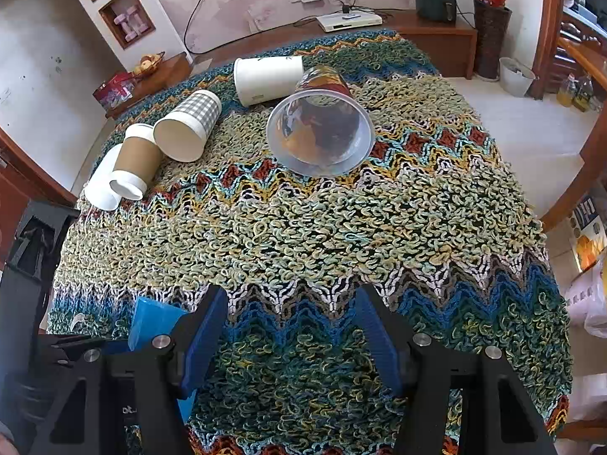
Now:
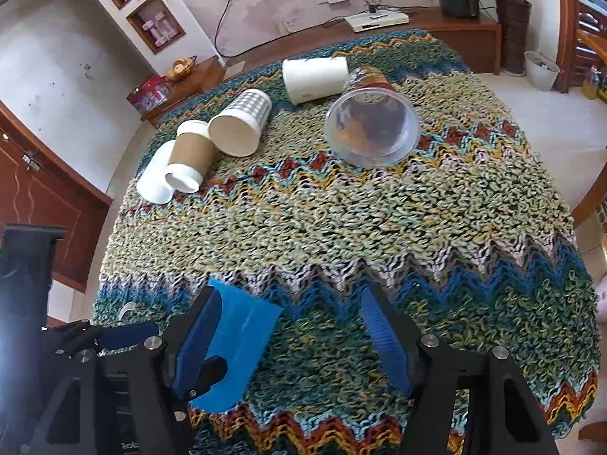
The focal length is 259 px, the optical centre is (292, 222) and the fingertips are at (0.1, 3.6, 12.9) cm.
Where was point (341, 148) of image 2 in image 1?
[285, 155]
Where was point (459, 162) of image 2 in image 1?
[419, 172]
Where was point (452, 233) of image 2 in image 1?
[406, 252]
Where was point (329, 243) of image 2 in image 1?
[268, 261]
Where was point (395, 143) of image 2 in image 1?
[347, 150]
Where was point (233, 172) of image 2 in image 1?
[177, 179]
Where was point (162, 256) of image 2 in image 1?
[108, 267]
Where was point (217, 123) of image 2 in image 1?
[161, 127]
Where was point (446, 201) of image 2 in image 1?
[401, 216]
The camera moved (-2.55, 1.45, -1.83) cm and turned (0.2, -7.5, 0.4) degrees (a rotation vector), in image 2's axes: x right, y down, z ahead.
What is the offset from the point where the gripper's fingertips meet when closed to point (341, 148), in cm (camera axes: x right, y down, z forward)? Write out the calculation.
In image 1: (285, 155)
Lens distortion: too large to triangulate
Depth by eye: about 25.0 cm
Right of the camera: about 4.9 cm
Down from the camera: about -7.5 cm
From the fingertips = (right, down, depth) - fingertips = (4.9, -7.5, 25.0) - (0.1, 3.6, 12.9) = (4.8, -11.1, 12.1) cm
Between the fingers? no
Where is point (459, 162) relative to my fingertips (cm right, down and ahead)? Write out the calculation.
In image 1: (419, 172)
Lens distortion: too large to triangulate
Depth by eye: about 22.0 cm
Right of the camera: about 17.1 cm
Down from the camera: about -6.1 cm
From the fingertips = (right, down, depth) - fingertips = (17.1, -6.1, 22.0) - (0.1, 3.6, 12.9) = (17.0, -9.7, 9.1) cm
Between the fingers? no
